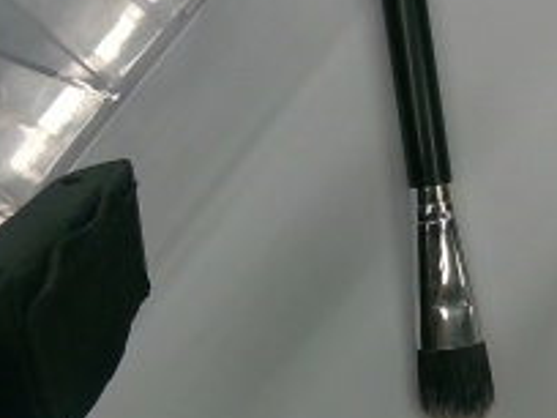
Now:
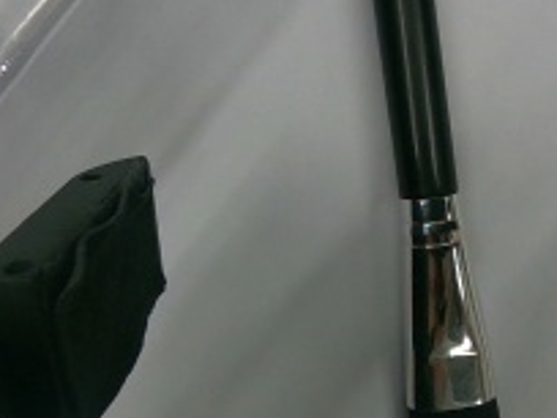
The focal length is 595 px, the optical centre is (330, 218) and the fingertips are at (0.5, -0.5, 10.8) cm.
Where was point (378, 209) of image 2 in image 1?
[393, 197]
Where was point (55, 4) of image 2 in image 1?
[155, 49]
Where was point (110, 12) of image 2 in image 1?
[194, 54]
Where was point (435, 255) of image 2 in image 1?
[435, 229]
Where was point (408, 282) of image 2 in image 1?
[415, 251]
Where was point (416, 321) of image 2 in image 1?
[422, 279]
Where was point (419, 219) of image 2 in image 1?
[423, 203]
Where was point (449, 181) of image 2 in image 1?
[445, 171]
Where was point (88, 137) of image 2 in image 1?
[175, 147]
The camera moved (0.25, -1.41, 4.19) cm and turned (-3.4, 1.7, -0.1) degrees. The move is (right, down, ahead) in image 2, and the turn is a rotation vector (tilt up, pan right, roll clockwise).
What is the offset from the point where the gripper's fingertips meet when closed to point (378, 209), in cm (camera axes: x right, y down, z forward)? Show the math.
In image 1: (393, 197)
Lens distortion: small
With the camera's turn undone = (393, 197) rotated by (3.4, -1.7, 0.1) degrees = (375, 162)
Shift in y = 162 - 209 = -47 px
Pixels from centre = 162 - 218 = -56 px
Depth = (focal length · move down - pixels from centre · move ahead) / shift = (595 · (-1.41) - (-56) · 4.19) / (-47) = (-838.95 - (-234.64)) / (-47) = -604.31 / (-47) = 12.9 cm
Right of the camera = (x - centre x) · depth / focal length = (378 - 330) · 12.9 / 595 = 1.0 cm
Down from the camera = (y - centre y) · depth / focal length = (209 - 218) · 12.9 / 595 = -0.2 cm
From the fingertips = (right, down, depth) - fingertips = (1.0, -0.2, 12.9) - (0.5, -0.5, 10.8) = (0.5, 0.3, 2.1) cm
Between the fingers? no
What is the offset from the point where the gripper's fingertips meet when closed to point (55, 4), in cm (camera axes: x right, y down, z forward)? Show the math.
In image 1: (155, 49)
Lens distortion: small
With the camera's turn undone = (155, 49) rotated by (3.4, -1.7, 0.1) degrees = (132, 8)
Shift in x = 132 - 55 = 77 px
Pixels from centre = 132 - 330 = -198 px
Depth = (focal length · move right - pixels from centre · move ahead) / shift = (595 · 0.25 - (-198) · 4.19) / 77 = (148.75 - (-829.62)) / 77 = 978.37 / 77 = 12.7 cm
Right of the camera = (x - centre x) · depth / focal length = (55 - 330) · 12.7 / 595 = -5.9 cm
Down from the camera = (y - centre y) · depth / focal length = (4 - 218) · 12.7 / 595 = -4.6 cm
From the fingertips = (right, down, depth) - fingertips = (-5.9, -4.6, 12.7) - (0.5, -0.5, 10.8) = (-6.4, -4.1, 1.9) cm
Between the fingers? no
